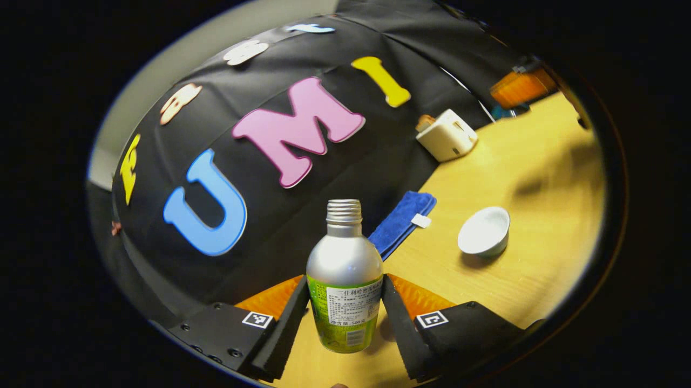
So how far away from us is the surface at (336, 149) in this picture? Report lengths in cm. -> About 50.7 cm.
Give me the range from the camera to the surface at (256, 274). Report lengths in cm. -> About 48.2 cm.
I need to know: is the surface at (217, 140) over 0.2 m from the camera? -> Yes.
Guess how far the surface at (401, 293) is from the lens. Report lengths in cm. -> About 9.9 cm.
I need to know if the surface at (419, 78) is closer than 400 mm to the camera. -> No.
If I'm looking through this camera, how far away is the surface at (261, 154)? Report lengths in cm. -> About 46.1 cm.
